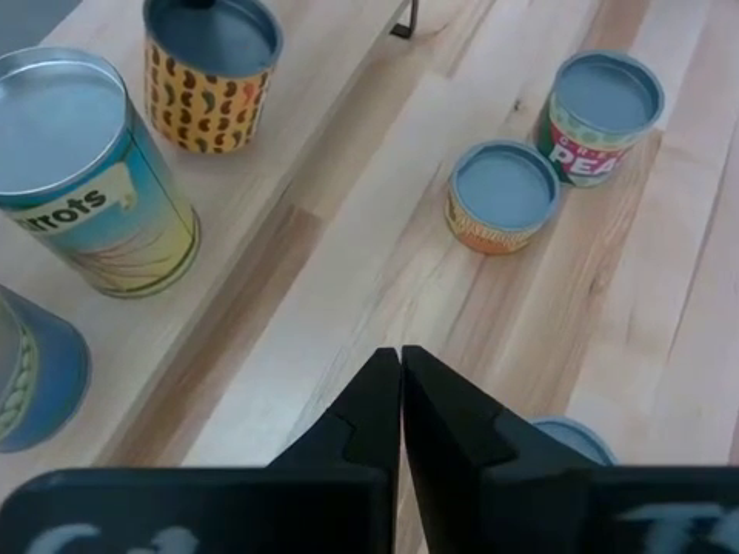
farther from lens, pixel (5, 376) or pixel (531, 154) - pixel (531, 154)
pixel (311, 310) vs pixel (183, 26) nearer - pixel (183, 26)
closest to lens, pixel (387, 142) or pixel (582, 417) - pixel (582, 417)
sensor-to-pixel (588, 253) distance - 13 in
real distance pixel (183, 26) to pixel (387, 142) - 6 in
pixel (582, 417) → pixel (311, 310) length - 7 in
